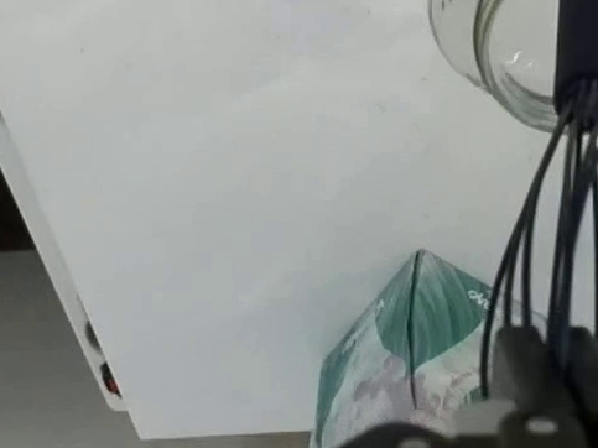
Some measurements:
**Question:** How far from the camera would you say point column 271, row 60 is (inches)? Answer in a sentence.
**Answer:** Looking through the camera, point column 271, row 60 is about 18.2in away.

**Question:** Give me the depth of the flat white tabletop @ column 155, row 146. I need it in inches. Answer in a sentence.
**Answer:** The camera is separated from the flat white tabletop @ column 155, row 146 by 19.8in.

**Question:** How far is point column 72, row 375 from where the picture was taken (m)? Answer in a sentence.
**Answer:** Measured from the camera, point column 72, row 375 is 1.089m away.

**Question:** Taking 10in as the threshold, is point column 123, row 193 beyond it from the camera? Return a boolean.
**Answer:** true

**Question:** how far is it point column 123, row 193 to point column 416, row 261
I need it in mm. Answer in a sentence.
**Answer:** Point column 123, row 193 and point column 416, row 261 are 169mm apart.

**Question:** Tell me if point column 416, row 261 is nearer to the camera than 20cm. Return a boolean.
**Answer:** false

